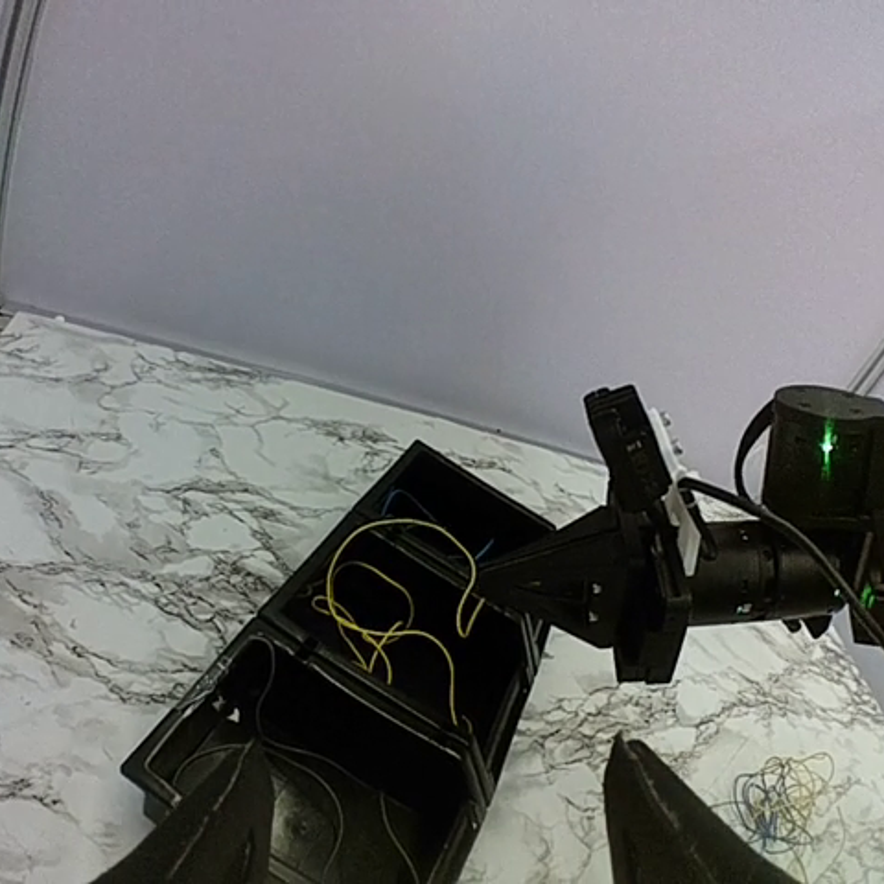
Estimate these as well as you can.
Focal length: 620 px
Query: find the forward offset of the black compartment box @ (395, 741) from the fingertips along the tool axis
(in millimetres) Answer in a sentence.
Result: Only counting the approach direction, the black compartment box @ (395, 741) is forward of the fingertip plane by 165 millimetres.
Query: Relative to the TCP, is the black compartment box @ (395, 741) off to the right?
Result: No.
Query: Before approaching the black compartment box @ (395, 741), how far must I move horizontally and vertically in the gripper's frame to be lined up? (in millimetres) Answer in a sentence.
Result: The in-plane displacement from the gripper axis to the black compartment box @ (395, 741) amounts to 23 millimetres left and 193 millimetres down.
